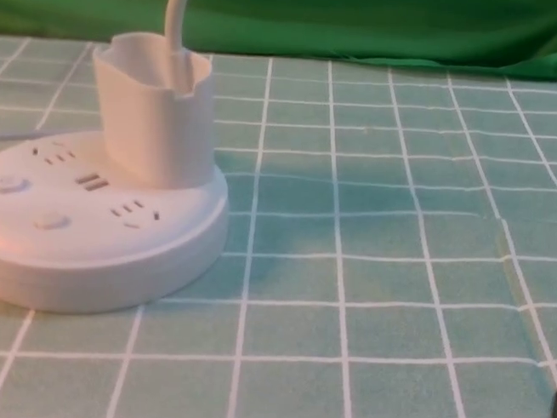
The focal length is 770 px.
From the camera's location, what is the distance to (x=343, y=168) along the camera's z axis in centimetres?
48.1

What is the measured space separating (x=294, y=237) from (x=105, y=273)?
0.351ft

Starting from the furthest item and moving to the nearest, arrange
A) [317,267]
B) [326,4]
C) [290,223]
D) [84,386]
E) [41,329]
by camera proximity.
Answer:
[326,4], [290,223], [317,267], [41,329], [84,386]

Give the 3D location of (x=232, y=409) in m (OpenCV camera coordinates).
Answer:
(-0.019, 0.082, 0.316)

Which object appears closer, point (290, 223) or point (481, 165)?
point (290, 223)

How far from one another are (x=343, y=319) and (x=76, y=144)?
0.586ft

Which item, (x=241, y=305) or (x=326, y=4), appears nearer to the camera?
(x=241, y=305)

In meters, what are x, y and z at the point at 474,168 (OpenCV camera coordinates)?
(0.125, -0.026, 0.484)

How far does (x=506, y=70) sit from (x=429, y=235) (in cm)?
24.0

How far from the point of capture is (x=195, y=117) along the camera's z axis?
15.14 inches

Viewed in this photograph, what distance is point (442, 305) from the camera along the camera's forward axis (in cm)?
37.2

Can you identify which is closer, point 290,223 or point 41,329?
point 41,329

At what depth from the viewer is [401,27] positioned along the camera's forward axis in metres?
0.61

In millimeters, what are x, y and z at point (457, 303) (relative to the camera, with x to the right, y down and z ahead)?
(88, 47, 372)

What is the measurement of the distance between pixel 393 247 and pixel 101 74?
17.2 cm

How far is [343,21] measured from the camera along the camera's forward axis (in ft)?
2.00

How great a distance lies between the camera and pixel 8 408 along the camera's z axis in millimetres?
317

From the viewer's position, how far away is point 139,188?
1.308ft

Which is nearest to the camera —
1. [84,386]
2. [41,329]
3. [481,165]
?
[84,386]

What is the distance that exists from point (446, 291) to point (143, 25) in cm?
35.1

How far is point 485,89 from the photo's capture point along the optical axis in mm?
583

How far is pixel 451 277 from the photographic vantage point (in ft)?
1.28

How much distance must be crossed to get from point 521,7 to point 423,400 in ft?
1.28
